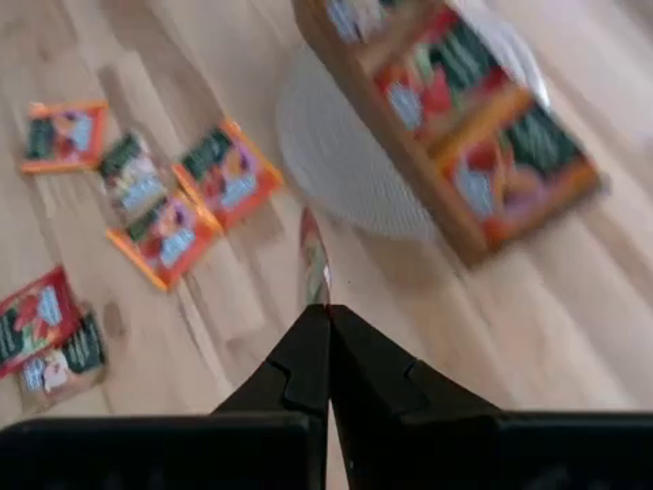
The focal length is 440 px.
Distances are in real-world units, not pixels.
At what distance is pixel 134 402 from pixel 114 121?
23.6 centimetres

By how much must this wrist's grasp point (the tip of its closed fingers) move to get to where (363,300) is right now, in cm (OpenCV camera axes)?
(2.4, 2.0, 20.3)

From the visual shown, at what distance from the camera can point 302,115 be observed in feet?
1.132

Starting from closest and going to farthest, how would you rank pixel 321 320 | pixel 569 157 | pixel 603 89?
1. pixel 321 320
2. pixel 569 157
3. pixel 603 89

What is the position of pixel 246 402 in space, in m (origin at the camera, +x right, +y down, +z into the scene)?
(-0.011, 0.022, 0.060)

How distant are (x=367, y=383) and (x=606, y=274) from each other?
289 millimetres

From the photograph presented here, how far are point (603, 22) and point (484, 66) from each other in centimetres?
13.5

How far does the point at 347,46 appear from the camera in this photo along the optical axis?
301 mm

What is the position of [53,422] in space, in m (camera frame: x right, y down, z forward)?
(-0.021, 0.014, 0.033)

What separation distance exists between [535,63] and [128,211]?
33.0cm

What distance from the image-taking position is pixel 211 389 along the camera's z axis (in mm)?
310

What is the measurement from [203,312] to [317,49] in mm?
221

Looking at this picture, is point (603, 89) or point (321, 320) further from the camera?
point (603, 89)

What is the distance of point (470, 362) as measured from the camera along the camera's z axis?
0.296 metres

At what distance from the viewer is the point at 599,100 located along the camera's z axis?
1.070 ft

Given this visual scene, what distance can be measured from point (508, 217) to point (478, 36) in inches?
4.50

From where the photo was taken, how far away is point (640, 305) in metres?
0.292

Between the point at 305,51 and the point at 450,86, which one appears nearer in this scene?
the point at 450,86

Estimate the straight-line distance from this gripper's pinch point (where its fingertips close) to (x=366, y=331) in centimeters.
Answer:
2.2

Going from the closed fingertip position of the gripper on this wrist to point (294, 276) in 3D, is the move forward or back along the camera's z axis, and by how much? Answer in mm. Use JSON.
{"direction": "forward", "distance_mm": 213}

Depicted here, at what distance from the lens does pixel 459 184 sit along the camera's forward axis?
0.921ft

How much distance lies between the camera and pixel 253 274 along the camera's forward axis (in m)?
0.326

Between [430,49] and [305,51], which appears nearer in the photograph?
[430,49]

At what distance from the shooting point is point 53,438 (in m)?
0.032

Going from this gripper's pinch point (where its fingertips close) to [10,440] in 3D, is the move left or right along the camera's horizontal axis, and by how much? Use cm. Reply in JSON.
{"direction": "left", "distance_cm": 2.6}

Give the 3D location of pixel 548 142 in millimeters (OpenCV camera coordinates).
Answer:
(122, -57, 253)

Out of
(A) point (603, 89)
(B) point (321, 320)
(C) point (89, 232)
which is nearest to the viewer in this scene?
(B) point (321, 320)
